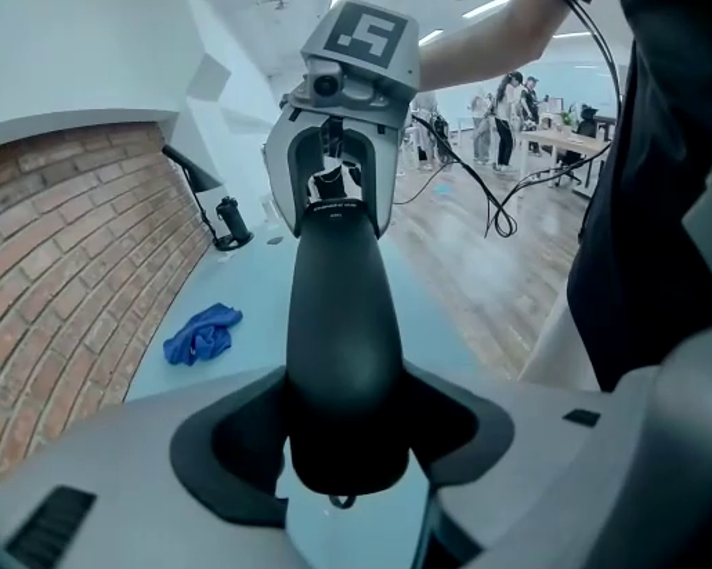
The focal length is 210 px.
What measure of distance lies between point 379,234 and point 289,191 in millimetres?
78

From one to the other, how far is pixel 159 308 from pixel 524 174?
384.5 centimetres

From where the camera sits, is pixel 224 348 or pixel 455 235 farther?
pixel 455 235

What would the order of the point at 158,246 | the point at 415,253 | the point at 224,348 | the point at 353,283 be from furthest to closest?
the point at 415,253
the point at 158,246
the point at 224,348
the point at 353,283

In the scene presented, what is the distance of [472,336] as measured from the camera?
1.061m

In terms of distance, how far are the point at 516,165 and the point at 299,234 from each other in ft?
12.888

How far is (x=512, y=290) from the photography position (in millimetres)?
1188

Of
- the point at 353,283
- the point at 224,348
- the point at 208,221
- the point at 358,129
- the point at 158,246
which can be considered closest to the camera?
the point at 353,283

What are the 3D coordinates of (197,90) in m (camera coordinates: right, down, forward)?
(-0.701, -0.858, 0.536)

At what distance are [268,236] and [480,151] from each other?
3.789 m

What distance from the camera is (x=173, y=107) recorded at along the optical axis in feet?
1.575

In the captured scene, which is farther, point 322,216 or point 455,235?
point 455,235

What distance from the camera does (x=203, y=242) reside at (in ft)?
2.804

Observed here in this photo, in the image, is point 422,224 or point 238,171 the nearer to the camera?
point 238,171

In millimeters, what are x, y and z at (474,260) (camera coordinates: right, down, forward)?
(891, -165, 1457)

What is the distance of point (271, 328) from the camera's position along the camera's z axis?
435 mm

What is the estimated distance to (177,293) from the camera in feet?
2.053

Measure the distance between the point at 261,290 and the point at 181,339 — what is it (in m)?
0.236

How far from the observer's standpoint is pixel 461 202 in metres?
2.132

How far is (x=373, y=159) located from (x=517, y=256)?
1738mm

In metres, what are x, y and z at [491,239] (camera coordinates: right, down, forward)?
(1.145, -0.353, 1.581)

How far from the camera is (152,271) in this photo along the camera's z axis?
0.518 m

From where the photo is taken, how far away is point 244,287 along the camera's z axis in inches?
22.29
